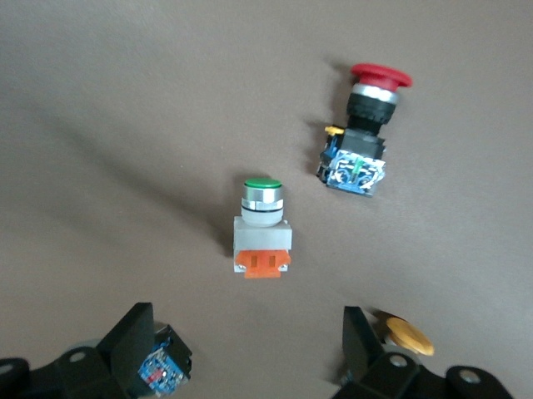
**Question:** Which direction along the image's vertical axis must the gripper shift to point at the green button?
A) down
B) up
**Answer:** B)

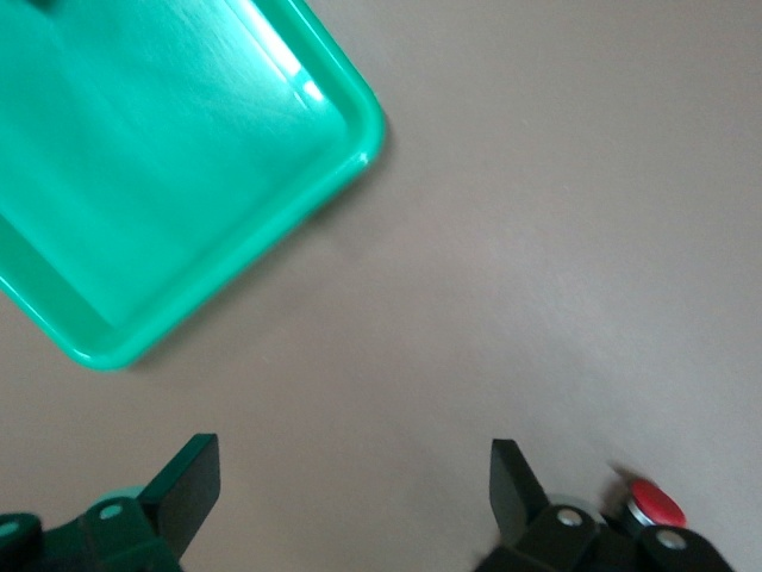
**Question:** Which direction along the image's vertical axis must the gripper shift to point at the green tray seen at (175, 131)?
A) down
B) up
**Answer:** B)

